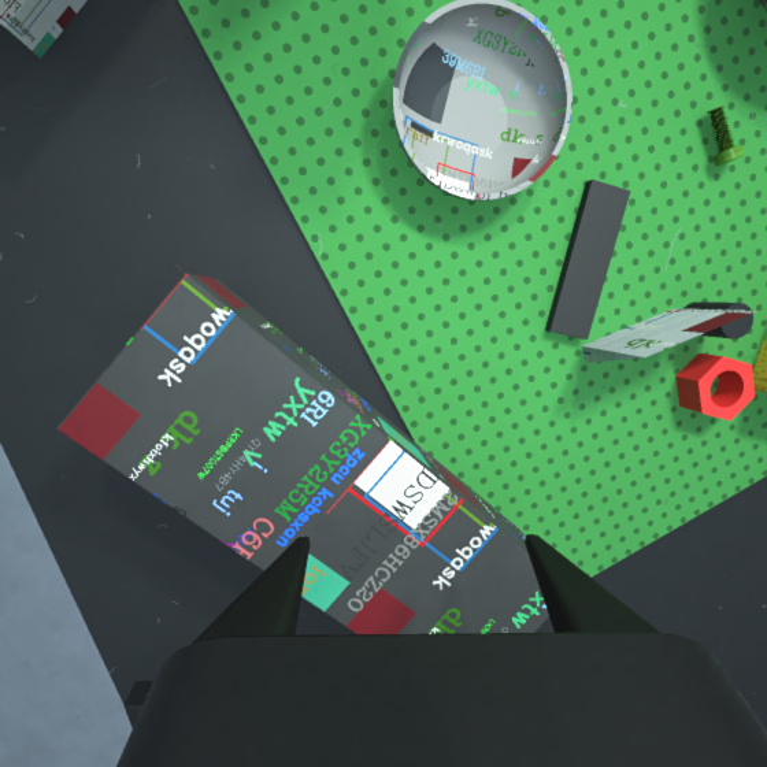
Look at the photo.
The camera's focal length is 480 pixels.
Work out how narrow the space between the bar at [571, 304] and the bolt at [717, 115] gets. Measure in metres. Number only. 0.05
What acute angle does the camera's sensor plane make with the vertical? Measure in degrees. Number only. 77
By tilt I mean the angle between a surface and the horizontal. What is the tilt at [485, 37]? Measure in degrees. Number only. 40
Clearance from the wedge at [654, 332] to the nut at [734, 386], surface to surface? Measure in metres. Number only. 0.02
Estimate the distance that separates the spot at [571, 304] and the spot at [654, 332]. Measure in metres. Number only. 0.04
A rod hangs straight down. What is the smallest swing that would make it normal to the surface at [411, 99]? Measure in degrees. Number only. 35
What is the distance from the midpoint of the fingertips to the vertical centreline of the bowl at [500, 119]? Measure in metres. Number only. 0.16
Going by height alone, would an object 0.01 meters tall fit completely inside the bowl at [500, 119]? Yes
